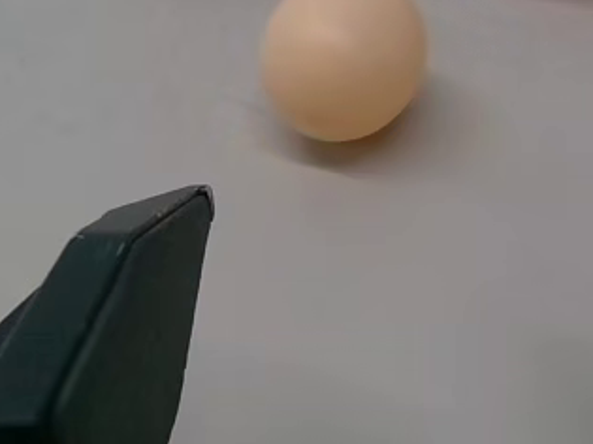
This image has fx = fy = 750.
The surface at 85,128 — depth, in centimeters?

19.5

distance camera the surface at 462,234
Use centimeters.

16.0

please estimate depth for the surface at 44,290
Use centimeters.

7.3

